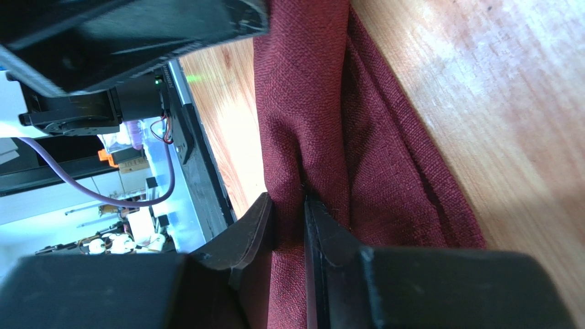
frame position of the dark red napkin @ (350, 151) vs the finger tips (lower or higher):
Higher.
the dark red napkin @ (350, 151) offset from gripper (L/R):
Right 2.7 cm.
